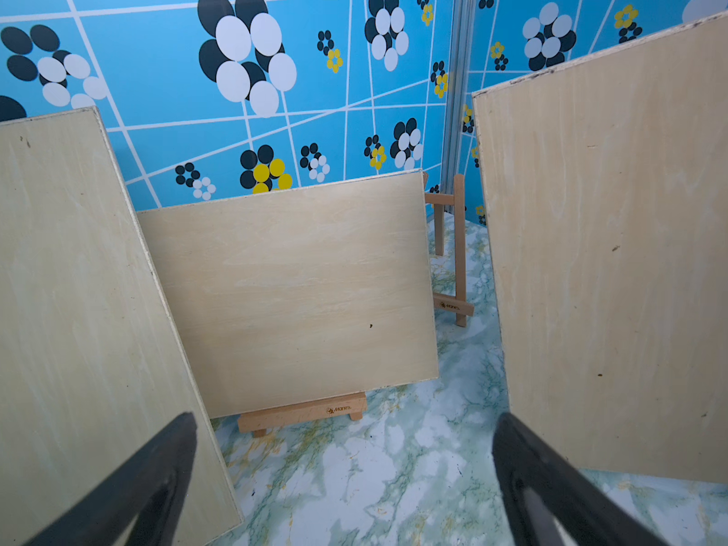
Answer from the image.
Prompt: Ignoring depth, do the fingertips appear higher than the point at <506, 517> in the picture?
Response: Yes.

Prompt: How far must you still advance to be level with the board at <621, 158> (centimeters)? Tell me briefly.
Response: The board at <621, 158> is 16.5 cm ahead.

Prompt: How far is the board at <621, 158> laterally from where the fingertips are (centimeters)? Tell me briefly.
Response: It comes to 20.6 cm to the right.

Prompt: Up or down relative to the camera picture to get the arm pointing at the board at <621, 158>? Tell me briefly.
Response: Up, in its own frame.

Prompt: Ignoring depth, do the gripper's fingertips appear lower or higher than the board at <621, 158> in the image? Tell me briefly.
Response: In the image, the gripper's fingertips appear lower than the board at <621, 158>.

